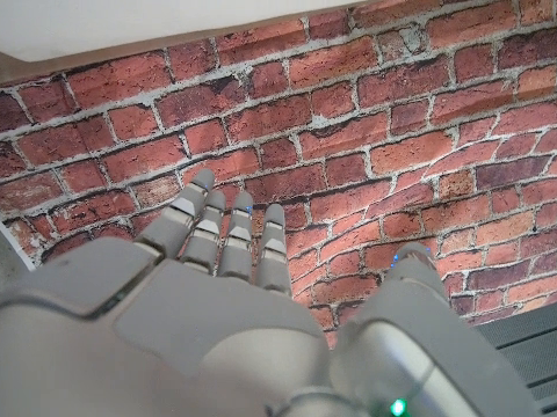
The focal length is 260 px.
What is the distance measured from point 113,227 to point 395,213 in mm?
708

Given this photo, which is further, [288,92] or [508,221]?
[508,221]

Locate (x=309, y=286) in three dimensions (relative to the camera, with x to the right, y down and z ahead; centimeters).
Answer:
(8.6, 20.9, 74.4)

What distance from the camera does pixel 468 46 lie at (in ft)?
1.888

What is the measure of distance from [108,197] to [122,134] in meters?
0.135

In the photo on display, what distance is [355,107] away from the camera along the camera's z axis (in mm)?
571

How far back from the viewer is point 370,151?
1.940 ft

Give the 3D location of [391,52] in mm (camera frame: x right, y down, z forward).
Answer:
(229, -294, 558)

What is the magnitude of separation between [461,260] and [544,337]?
3.791ft

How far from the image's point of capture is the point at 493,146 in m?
0.674

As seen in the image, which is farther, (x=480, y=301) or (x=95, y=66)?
(x=480, y=301)

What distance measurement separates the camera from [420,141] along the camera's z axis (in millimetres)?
604

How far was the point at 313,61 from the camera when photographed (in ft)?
1.825

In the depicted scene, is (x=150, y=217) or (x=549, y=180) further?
(x=549, y=180)

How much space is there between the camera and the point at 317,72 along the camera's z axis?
56.1cm

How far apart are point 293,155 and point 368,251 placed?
1.112 feet

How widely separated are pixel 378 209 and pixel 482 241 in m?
0.307

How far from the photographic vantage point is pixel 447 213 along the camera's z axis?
0.698 meters

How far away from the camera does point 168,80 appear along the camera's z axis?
50.8cm

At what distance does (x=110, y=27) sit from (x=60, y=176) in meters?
0.379

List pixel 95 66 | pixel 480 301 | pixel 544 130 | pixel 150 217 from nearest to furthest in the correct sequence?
pixel 95 66 < pixel 150 217 < pixel 544 130 < pixel 480 301

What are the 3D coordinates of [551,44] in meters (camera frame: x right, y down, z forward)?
(0.572, -0.318, 0.603)

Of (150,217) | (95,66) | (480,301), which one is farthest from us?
(480,301)
